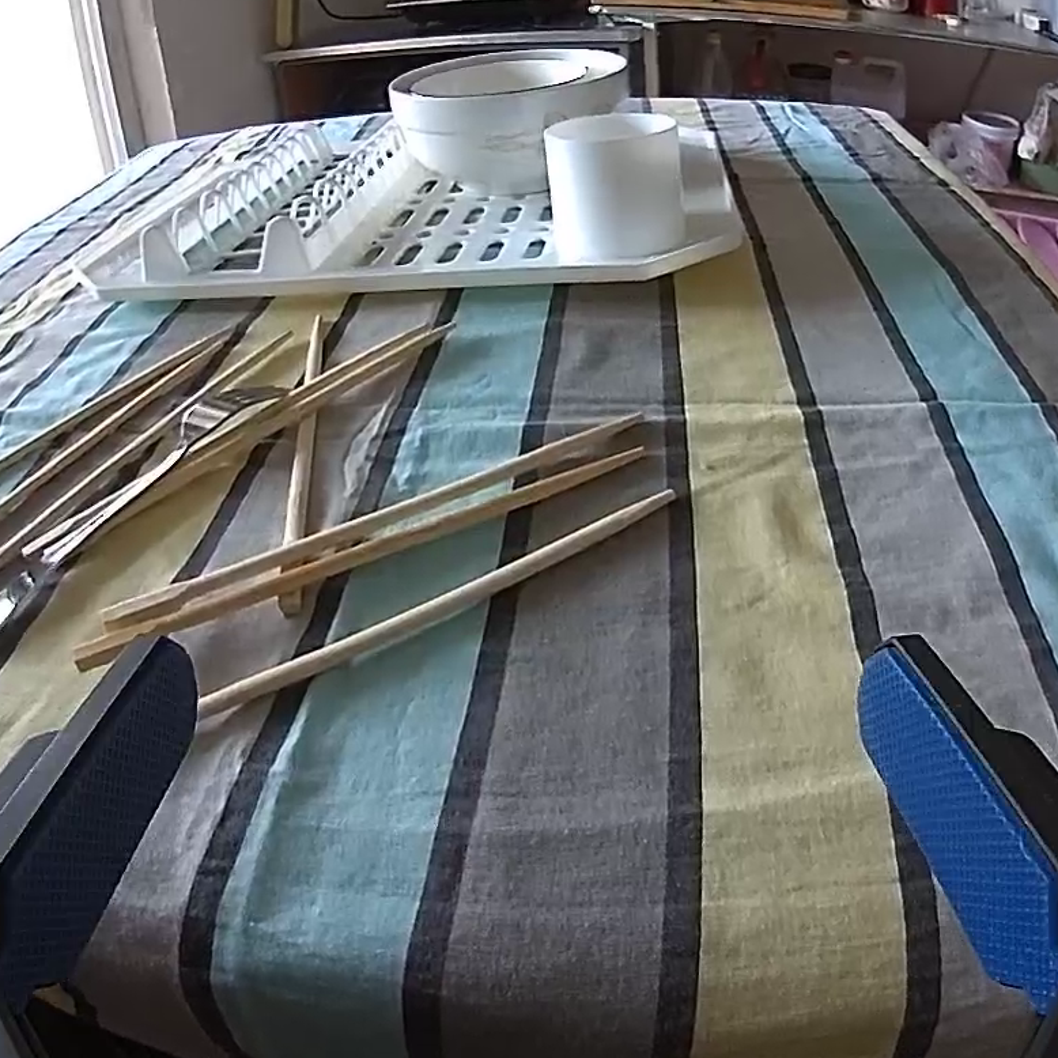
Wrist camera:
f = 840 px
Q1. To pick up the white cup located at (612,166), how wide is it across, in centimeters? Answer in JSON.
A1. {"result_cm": 6.3}

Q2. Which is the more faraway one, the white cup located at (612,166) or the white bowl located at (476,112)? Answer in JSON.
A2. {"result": "white bowl"}

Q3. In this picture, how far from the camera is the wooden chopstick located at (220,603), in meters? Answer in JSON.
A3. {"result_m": 0.231}

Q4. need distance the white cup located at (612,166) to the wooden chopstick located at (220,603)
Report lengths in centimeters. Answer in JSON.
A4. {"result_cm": 26.1}

